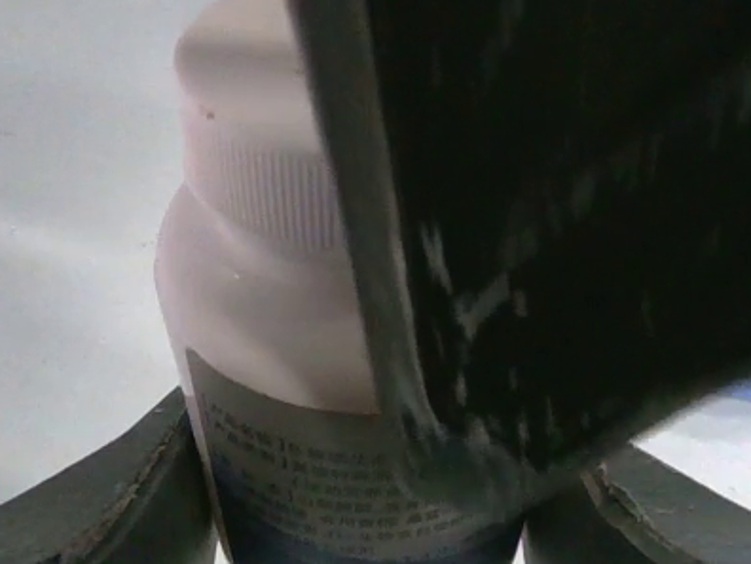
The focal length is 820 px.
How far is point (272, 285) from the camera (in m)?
0.085
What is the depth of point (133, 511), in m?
0.086
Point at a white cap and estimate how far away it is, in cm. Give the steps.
Position in the image: (256, 173)
Edges: (214, 4), (274, 240)
Apparent size = √((274 − 214)² + (240 − 4)²) = 244 px
True size ≈ 2.6 cm
Depth = focal length × true size / apparent size = 820 × 2.6 / 244 = 8.7 cm
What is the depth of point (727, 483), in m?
0.296
